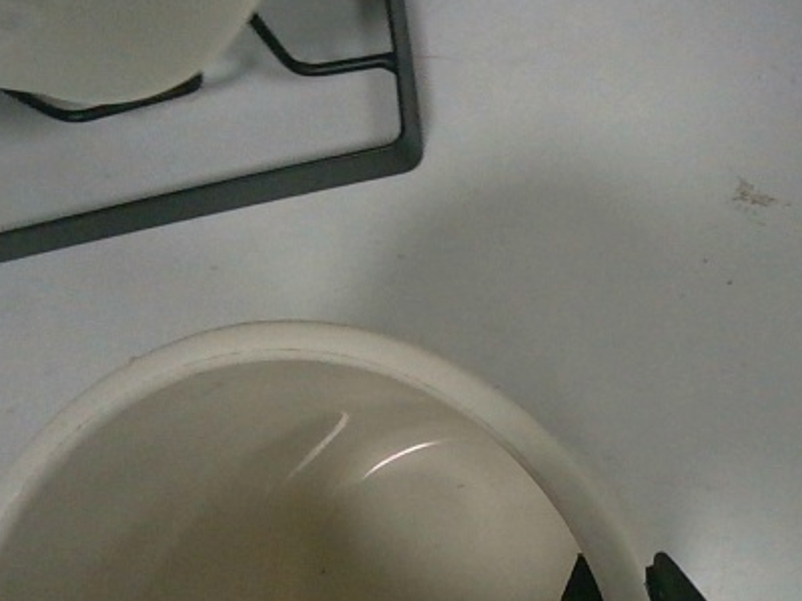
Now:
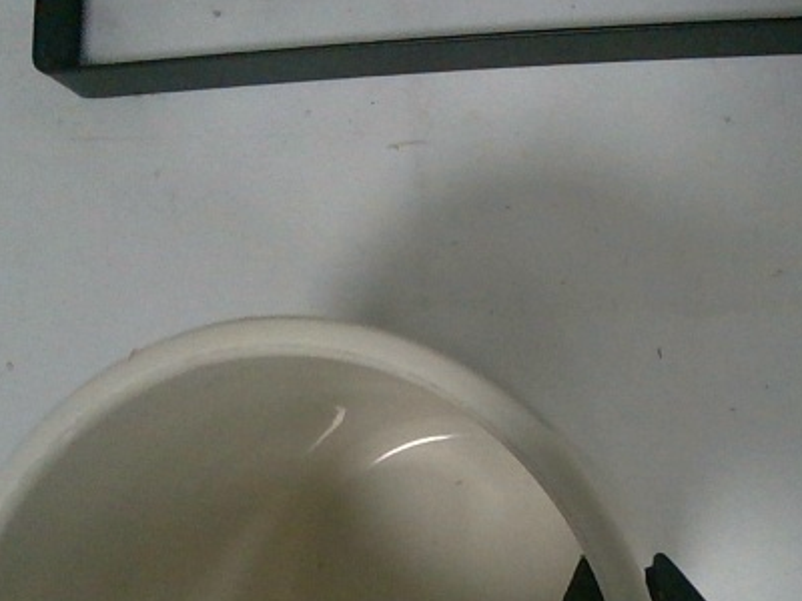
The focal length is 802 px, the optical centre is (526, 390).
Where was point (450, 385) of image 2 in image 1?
moved
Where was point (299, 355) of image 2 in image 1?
moved
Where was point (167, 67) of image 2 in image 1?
out of view
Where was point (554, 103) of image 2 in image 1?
[97, 278]
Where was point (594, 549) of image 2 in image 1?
on the gripper
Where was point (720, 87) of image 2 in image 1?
[222, 243]
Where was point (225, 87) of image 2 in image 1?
out of view
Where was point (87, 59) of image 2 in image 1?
out of view
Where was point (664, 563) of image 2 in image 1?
on the gripper
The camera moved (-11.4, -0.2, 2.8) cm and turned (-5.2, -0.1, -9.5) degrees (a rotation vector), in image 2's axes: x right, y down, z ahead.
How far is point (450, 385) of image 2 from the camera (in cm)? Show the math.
Same point in image 1: it moved, so can't triangulate
Estimated depth ≈ 8.7 cm
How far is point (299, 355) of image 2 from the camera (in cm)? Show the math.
Same point in image 1: it moved, so can't triangulate
Estimated depth ≈ 9.0 cm
